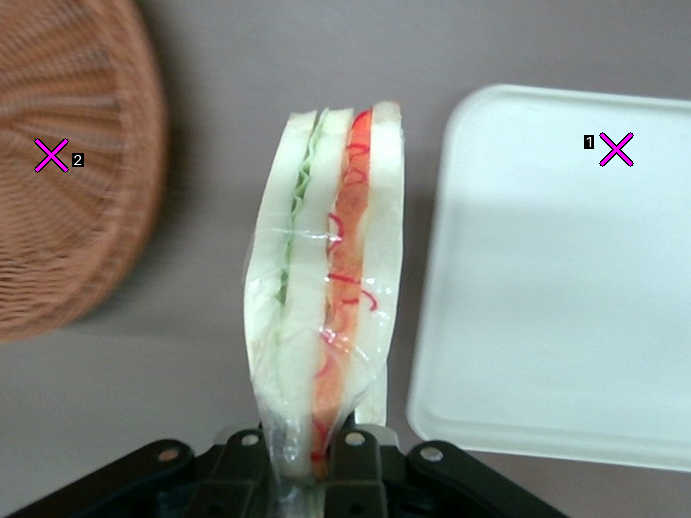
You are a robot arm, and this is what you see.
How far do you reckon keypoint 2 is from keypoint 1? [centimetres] Looks like 36.6 cm.
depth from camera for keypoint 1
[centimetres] 28.9 cm.
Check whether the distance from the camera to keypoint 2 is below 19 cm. no
